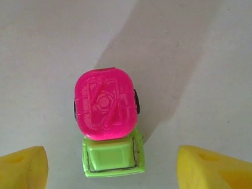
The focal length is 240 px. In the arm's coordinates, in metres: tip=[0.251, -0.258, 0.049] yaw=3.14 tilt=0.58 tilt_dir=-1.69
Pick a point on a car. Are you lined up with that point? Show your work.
Car: pixel (106, 118)
Going straight down, the gripper lands at: (111, 155)
Offset right in the picture: about -0.001 m
Offset up in the picture: about 0.015 m
Picture right, in the arm's axes = (cos(yaw), sin(yaw)) = (cos(3.14), sin(3.14)) = (-1.000, 0.002)
Picture up, in the arm's axes = (-sin(yaw), cos(yaw)) = (-0.002, -1.000)
Move = offset right * picture right + offset up * picture up = -0.001 * (-1.000, 0.002) + 0.015 * (-0.002, -1.000) = (0.001, -0.015) m
New position = tip + move = (0.251, -0.258) + (0.001, -0.015) = (0.252, -0.273) m
Distance to move = sqrt(0.001^2 + (-0.015)^2) = 0.015 m
Lined up (within 0.02 m)? 0.015 < 0.02, so yes
